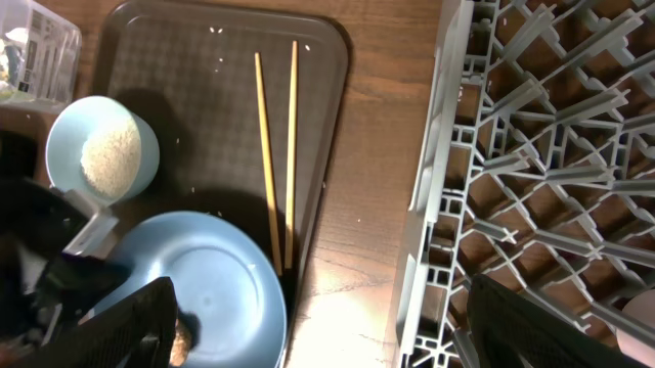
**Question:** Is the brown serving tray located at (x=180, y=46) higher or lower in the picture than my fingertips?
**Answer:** Higher.

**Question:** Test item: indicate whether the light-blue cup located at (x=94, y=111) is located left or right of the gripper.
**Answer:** Left.

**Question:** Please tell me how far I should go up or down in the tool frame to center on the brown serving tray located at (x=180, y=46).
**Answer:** Up 5.6 centimeters.

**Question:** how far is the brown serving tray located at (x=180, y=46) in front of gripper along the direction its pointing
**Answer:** 33.8 centimeters.

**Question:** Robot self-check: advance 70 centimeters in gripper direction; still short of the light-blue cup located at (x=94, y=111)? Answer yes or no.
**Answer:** No.

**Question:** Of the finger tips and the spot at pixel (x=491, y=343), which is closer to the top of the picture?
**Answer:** The finger tips.

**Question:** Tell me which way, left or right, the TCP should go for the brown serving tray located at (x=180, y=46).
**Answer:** Left.

